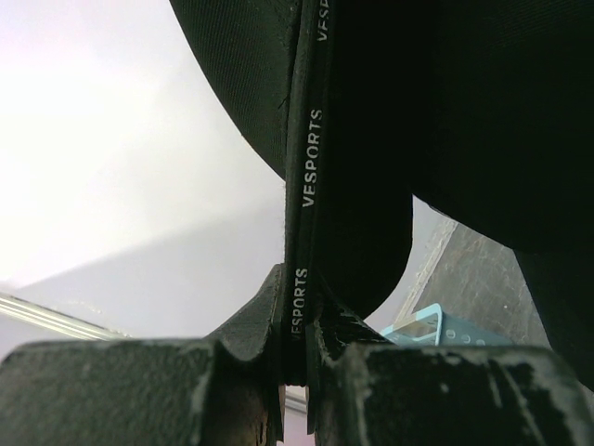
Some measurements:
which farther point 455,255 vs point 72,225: Point 72,225
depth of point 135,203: 69.5cm
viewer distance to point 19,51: 58.1cm
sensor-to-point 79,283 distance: 81.5cm
